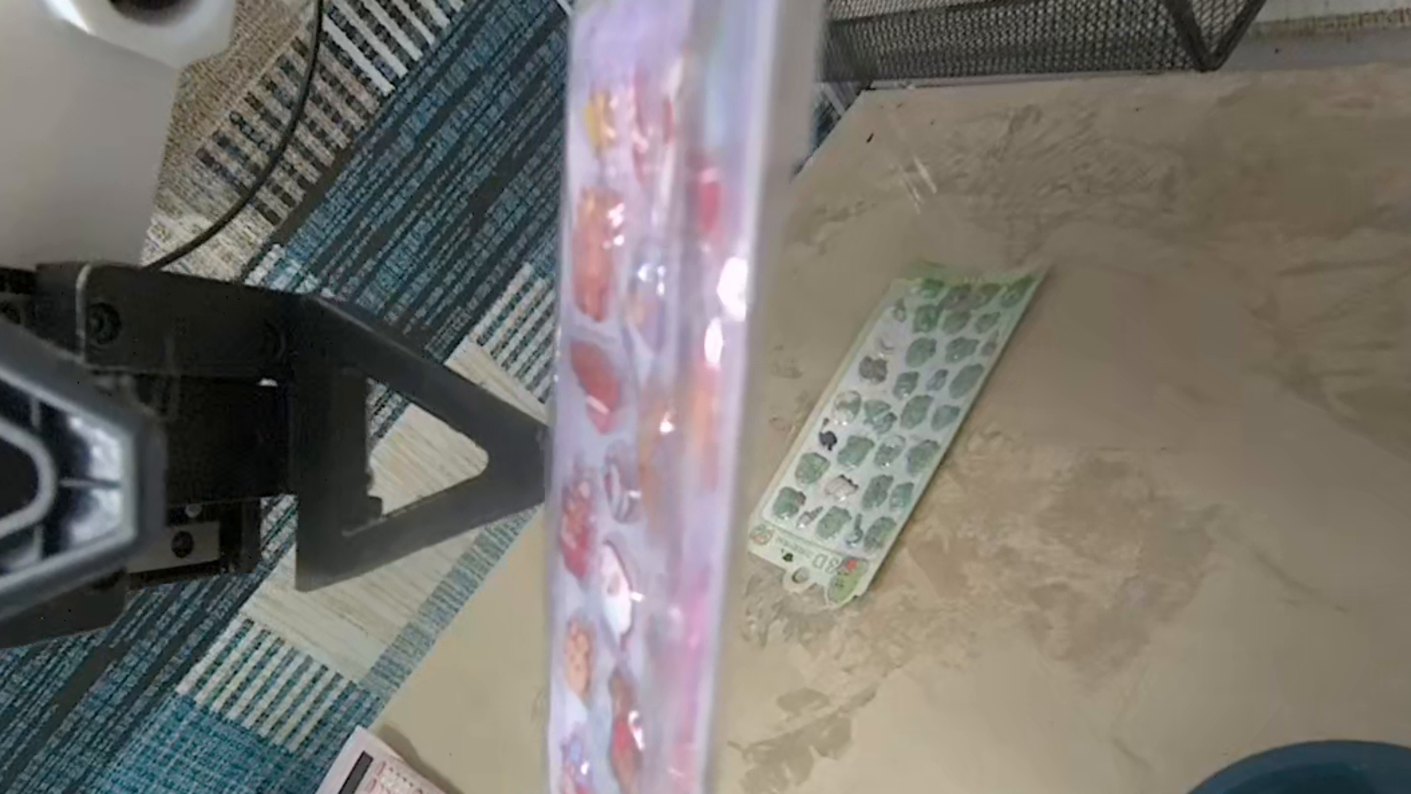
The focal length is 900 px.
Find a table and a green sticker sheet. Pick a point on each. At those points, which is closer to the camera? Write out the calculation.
Table: pixel (1346, 368), depth ≈ 34.4 cm
Green sticker sheet: pixel (894, 423), depth ≈ 48.0 cm
Compare the depths: 34.4 < 48.0
Closer to the camera: table
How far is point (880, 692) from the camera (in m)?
0.398
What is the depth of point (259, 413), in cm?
21.4
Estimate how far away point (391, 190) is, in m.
0.630
